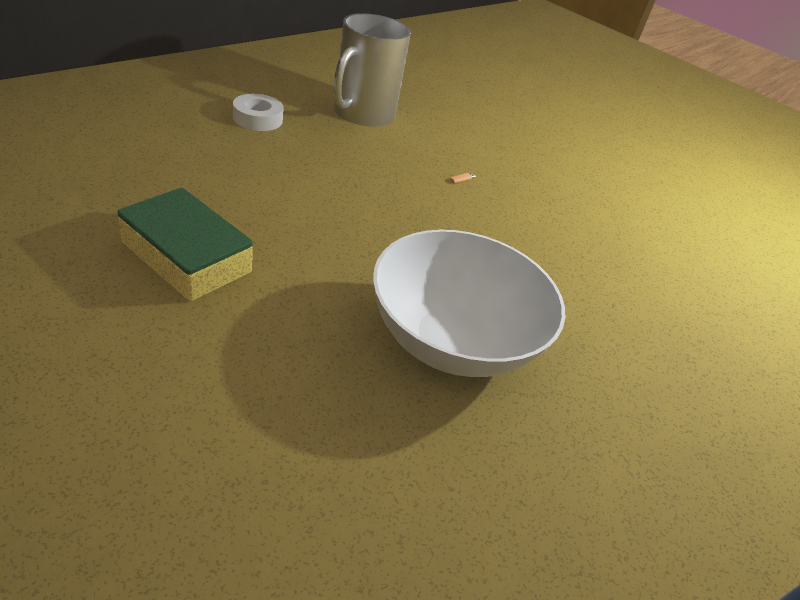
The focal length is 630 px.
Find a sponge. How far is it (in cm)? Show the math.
Location: (185, 242)
Edge pixels: (141, 201), (232, 280)
Apparent span = sqrt((232 - 141)^2 + (280 - 201)^2) = 121 px
Physical span ≈ 11.1 cm
Depth = focal length * physical span / apparent span = 630 * 11.1 / 121 = 57.8 cm
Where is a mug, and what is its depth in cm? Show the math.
Location: (370, 69)
Edge pixels: (360, 124), (379, 15)
Apparent span = sqrt((379 - 360)^2 + (124 - 15)^2) = 111 px
Physical span ≈ 14.2 cm
Depth = focal length * physical span / apparent span = 630 * 14.2 / 111 = 80.6 cm
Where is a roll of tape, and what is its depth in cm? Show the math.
Location: (257, 112)
Edge pixels: (233, 112), (282, 112)
Apparent span = 282 - 233 = 49 px
Physical span ≈ 5.8 cm
Depth = focal length * physical span / apparent span = 630 * 5.8 / 49 = 74.6 cm
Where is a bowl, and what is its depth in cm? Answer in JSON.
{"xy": [466, 302], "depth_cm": 58.4}
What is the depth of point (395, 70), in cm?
78.7
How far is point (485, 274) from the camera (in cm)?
58.4
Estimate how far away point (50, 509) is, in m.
0.381
